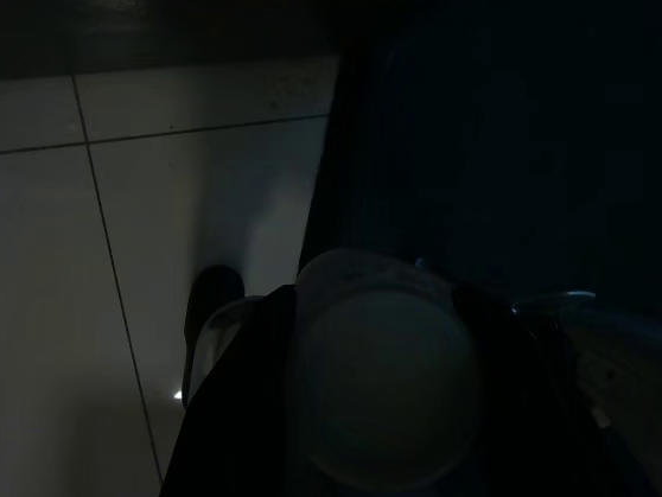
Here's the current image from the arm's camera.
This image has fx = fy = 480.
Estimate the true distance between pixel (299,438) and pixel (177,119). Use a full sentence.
Pixel (299,438) and pixel (177,119) are 0.55 m apart.

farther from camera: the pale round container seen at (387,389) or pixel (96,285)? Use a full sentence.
In this photo, of the pale round container seen at (387,389) and pixel (96,285), the more distant one is pixel (96,285).

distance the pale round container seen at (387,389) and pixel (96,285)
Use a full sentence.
The straight-line distance between the pale round container seen at (387,389) and pixel (96,285) is 0.57 m.

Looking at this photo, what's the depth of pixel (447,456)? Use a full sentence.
The distance from the camera to pixel (447,456) is 0.09 m.

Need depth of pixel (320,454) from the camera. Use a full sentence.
Looking through the camera, pixel (320,454) is about 0.09 m away.

